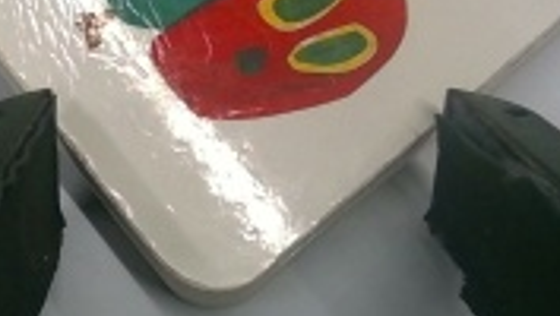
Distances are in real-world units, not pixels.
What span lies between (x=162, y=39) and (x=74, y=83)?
0.047ft

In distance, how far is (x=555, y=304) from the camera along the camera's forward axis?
72mm

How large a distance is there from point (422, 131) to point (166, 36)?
39mm

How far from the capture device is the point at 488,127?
0.085m

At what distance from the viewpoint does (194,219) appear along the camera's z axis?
0.329ft

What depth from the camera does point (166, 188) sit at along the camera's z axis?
10.1 centimetres

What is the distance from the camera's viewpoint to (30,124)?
0.253ft

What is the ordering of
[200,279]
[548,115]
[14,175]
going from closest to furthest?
[14,175], [200,279], [548,115]

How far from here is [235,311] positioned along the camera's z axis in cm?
10.3

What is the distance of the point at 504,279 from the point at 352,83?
0.034 m

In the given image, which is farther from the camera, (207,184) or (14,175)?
(207,184)

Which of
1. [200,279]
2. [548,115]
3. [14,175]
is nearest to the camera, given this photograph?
[14,175]

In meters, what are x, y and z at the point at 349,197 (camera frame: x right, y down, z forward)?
(0.009, 0.005, 0.097)

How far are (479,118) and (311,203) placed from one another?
24 millimetres

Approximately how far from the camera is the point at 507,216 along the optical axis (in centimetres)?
7.8

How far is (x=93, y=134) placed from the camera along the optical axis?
0.307 ft

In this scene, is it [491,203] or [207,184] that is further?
[207,184]

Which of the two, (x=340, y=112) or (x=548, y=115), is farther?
(x=548, y=115)

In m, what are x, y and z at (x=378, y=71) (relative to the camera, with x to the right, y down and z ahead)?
(0.014, -0.013, 0.101)

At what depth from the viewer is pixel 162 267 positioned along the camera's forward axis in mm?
98

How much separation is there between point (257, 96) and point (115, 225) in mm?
31

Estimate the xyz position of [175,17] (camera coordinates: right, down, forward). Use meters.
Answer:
(-0.016, -0.021, 0.100)
